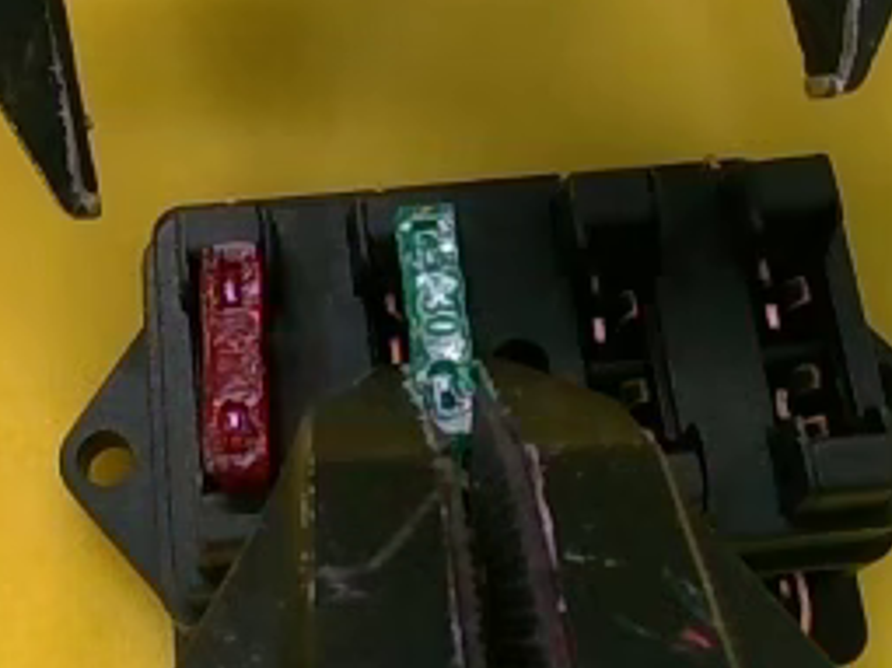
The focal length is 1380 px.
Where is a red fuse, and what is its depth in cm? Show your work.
Pixel: (236, 389)
Endpoints: (236, 243), (236, 491)
Size in the image = 491 - 243 = 248 px
Real size ≈ 2.2 cm
Depth = focal length * real size / size in the image = 1380 * 2.2 / 248 = 12.2 cm
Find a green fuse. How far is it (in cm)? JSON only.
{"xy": [439, 372], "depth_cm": 10.3}
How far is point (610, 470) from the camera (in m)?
0.077
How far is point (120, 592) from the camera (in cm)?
13.5
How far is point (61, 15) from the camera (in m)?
0.117
